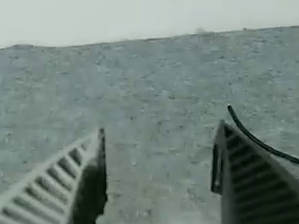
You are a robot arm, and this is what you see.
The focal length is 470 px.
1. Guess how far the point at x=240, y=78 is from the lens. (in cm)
41.3
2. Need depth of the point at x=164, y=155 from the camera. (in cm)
34.1
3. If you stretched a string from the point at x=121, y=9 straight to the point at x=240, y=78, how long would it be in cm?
13.9
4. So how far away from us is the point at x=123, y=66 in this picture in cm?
43.8
